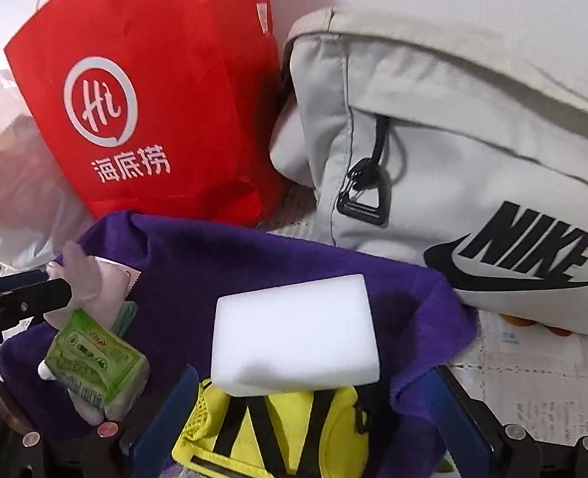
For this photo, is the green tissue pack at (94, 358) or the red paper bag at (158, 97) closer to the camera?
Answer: the green tissue pack
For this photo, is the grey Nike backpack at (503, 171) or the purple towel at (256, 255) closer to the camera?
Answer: the grey Nike backpack
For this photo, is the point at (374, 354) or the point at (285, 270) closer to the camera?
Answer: the point at (374, 354)
